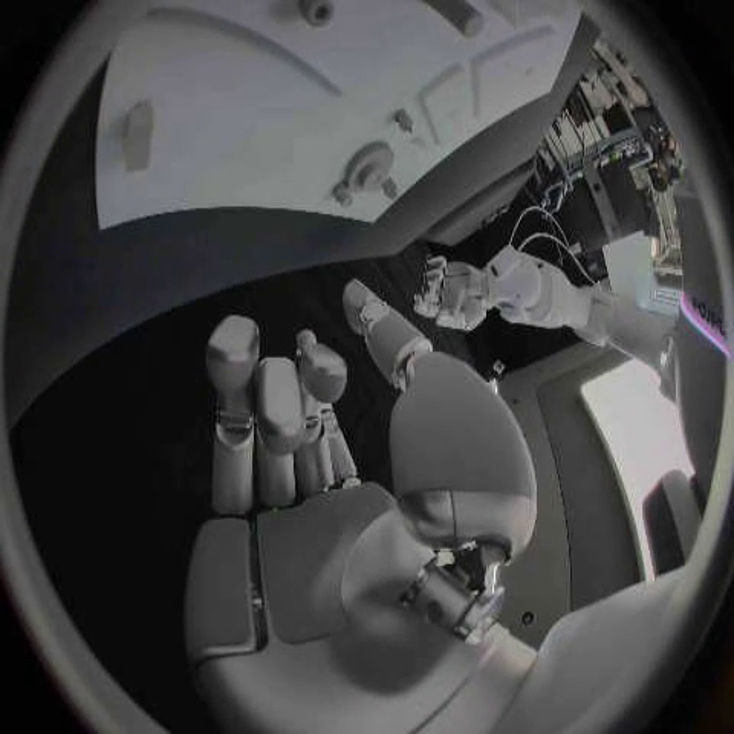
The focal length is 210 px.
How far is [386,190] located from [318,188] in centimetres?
11.1

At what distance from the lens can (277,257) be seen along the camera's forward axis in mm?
277

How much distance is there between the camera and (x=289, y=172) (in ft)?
0.478

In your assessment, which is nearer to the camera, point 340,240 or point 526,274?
point 526,274

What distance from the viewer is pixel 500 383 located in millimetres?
2266

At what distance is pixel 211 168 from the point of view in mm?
93

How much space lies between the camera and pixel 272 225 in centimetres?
20.5

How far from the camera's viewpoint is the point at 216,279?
0.210 meters

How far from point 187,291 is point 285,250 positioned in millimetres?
143

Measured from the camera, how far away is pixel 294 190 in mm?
171

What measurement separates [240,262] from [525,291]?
420mm

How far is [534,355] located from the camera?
2.017 meters

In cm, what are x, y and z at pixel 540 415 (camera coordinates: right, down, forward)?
(191.0, 41.4, 167.5)

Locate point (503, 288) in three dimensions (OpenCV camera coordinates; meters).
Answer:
(0.231, -0.102, 0.277)

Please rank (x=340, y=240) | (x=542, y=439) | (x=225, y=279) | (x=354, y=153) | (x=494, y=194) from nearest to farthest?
(x=354, y=153), (x=225, y=279), (x=340, y=240), (x=494, y=194), (x=542, y=439)

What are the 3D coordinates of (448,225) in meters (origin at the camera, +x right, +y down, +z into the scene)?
(0.442, -0.571, 0.894)

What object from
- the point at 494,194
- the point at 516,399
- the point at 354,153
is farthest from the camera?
the point at 516,399

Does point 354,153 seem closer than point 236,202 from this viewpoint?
No

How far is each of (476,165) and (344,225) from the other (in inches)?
13.35

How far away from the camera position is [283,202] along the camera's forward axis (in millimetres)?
178

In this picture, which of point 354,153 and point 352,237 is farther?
point 352,237

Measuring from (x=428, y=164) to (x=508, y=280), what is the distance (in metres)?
0.195

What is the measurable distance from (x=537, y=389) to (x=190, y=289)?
2.773 metres
